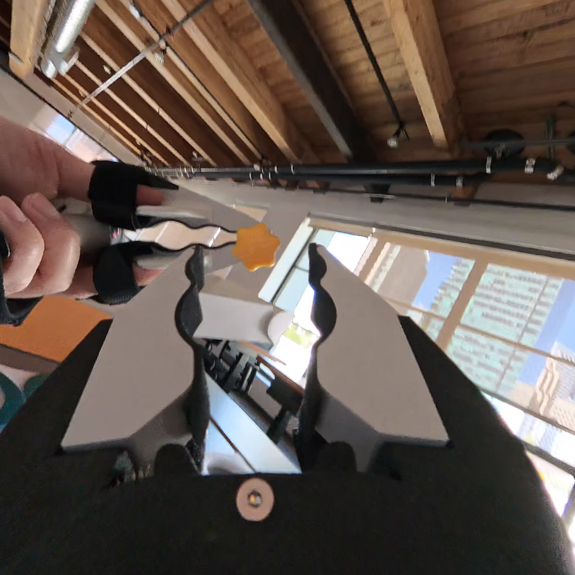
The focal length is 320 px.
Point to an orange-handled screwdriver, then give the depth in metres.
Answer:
(256, 245), 0.112 metres

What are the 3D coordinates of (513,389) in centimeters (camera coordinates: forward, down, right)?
(306.2, 86.5, 193.4)

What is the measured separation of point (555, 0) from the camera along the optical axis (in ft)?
6.639

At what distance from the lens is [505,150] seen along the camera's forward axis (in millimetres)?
3075

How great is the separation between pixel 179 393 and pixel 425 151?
13.890 ft

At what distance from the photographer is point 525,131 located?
2.922m

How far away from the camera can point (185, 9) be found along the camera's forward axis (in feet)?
10.018

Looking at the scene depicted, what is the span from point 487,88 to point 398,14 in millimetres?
1031

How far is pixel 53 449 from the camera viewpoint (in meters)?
0.059

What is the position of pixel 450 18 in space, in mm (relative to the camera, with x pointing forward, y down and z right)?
(2364, -1960, 1160)

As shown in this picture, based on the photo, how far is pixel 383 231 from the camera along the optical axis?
4416 mm

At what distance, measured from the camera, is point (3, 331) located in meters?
0.366

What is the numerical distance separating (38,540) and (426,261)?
4.285 meters

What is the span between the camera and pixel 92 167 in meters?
0.155
